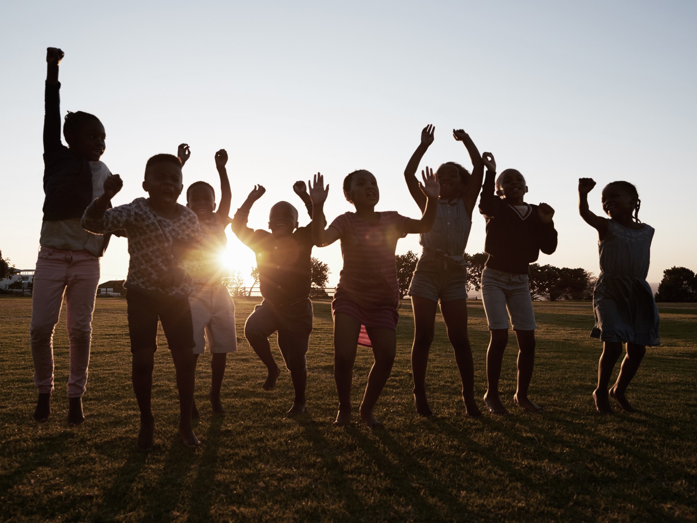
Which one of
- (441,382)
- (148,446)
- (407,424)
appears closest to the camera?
(148,446)

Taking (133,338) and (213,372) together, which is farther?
(213,372)

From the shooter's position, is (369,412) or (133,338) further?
(369,412)

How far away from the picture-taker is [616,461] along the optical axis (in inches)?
132

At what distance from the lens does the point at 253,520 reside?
242 centimetres

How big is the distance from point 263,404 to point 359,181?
2255 millimetres

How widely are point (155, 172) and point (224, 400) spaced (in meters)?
2.49

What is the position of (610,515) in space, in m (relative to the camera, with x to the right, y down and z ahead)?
(1.23, 1.19, 2.53)

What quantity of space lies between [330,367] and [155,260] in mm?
4494

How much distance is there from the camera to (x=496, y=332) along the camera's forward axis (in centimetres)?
495

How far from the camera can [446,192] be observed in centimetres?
504

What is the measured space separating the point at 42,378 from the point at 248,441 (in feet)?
6.12

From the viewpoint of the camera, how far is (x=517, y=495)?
2.76 metres

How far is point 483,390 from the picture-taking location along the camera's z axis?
19.3 feet

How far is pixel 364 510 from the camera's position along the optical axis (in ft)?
8.43

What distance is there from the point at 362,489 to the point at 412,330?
520 inches

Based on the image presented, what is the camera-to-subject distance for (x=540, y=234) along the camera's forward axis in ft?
17.1

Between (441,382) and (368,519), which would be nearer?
(368,519)

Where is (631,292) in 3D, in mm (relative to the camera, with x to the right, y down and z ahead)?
(2634, 286, 5004)

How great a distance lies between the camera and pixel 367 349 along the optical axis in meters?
9.93

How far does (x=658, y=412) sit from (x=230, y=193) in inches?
171

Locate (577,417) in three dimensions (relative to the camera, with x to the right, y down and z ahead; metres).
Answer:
(1.97, 1.34, 4.61)

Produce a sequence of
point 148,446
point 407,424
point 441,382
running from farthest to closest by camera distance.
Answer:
point 441,382 → point 407,424 → point 148,446
